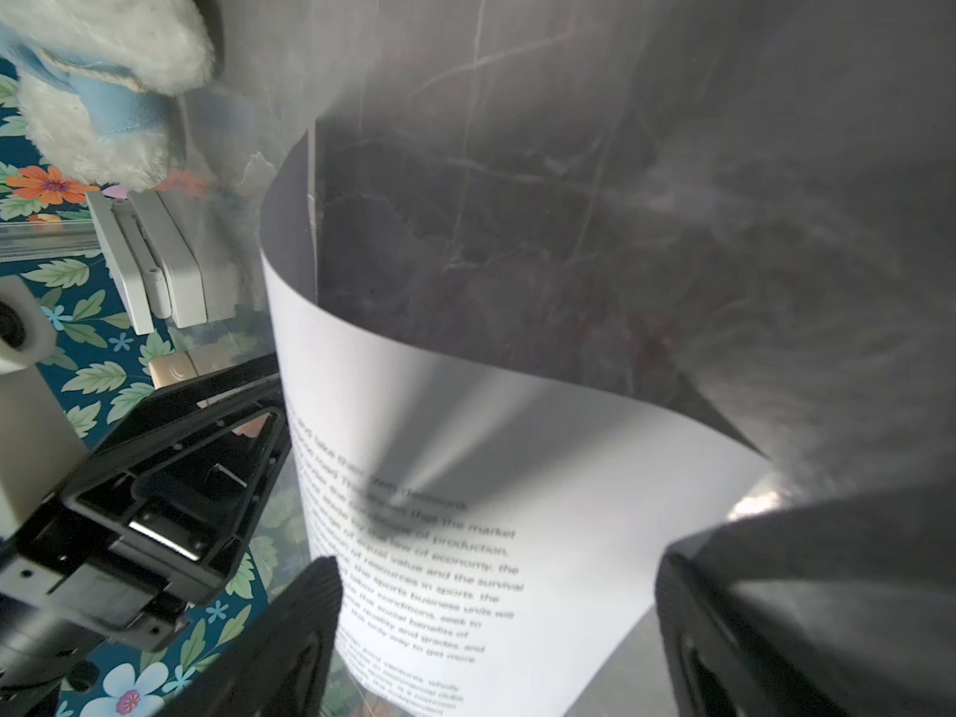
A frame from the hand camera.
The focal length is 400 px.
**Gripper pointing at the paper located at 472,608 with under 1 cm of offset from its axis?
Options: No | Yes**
No

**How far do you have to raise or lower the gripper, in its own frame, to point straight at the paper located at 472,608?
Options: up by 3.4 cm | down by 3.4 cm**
down by 3.4 cm

